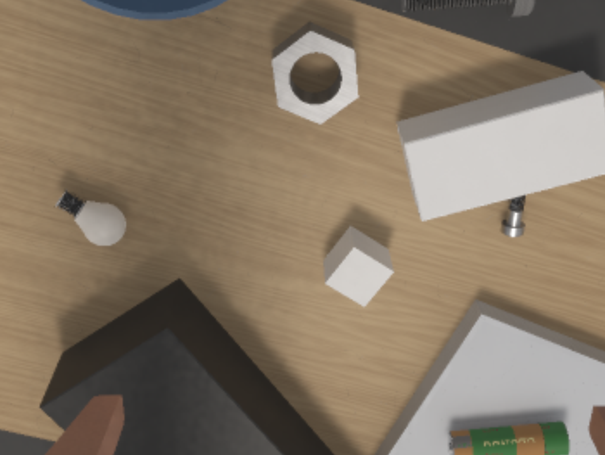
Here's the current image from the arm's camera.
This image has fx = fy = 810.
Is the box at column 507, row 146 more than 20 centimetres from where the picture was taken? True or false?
True
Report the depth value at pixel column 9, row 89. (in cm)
40.5 centimetres
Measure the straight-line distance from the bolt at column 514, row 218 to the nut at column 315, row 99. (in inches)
4.9 inches
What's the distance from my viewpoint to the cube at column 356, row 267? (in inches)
16.6 inches
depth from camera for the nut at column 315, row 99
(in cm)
39.7 centimetres
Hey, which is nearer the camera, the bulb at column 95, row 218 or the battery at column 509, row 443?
The bulb
